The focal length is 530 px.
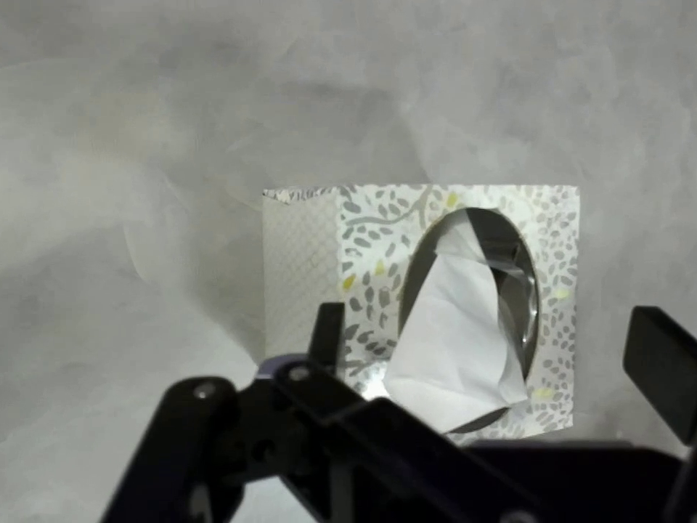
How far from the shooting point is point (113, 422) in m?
0.292

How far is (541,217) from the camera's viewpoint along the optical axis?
216 millimetres

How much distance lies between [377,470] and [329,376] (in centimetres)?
3.2

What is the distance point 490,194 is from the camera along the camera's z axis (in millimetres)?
206

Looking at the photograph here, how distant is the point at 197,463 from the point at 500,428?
162 mm

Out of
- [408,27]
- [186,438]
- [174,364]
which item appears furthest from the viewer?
[408,27]

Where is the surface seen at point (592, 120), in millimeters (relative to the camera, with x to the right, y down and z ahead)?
(182, -105, 385)

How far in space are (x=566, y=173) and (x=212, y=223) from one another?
25.3 cm

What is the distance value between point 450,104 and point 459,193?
16.2cm

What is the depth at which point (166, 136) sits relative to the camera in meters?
0.287

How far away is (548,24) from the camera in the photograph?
0.362 metres

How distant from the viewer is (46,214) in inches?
10.73

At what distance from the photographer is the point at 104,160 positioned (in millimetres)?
279

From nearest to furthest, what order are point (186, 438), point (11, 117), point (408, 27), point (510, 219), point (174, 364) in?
point (186, 438) → point (510, 219) → point (11, 117) → point (174, 364) → point (408, 27)

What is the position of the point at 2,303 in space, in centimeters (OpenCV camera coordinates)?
(-16.5, 2.0, 27.0)

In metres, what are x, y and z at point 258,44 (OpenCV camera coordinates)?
(-0.049, -0.119, 0.298)

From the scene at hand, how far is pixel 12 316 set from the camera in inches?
10.71

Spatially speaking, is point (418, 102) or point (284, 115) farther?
point (418, 102)

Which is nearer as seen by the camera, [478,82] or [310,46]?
[310,46]

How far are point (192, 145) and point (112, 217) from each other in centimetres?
5.5

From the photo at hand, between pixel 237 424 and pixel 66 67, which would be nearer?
pixel 237 424

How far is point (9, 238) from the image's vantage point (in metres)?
0.269

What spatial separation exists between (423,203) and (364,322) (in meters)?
0.049
